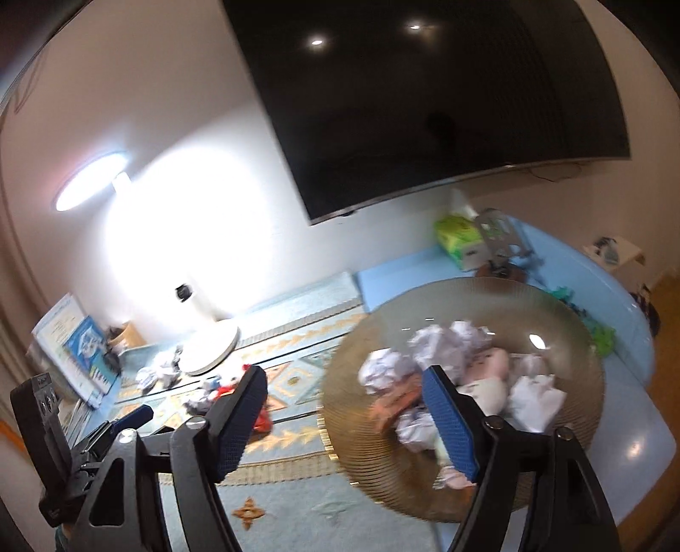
What's the distance between the bowl at pixel [340, 408] and the surface at [504, 327] in m?
=> Estimated: 0.199 m.
Can you tell how far the bowl at pixel [340, 408] is from the camera in m?
=> Close to 0.235 m.
If you measured straight from the surface at [447, 274] to the surface at [420, 471] with a ruler, what would you get in m?
=> 0.339 m
Depth estimate for the surface at [374, 240], please. (Unit: m)
=> The camera is 0.520 m from the surface at [374, 240].
Find the difference in distance from the camera, the surface at [339, 83] versus the surface at [416, 379]. (Unit: m)
=> Around 0.048 m deeper.
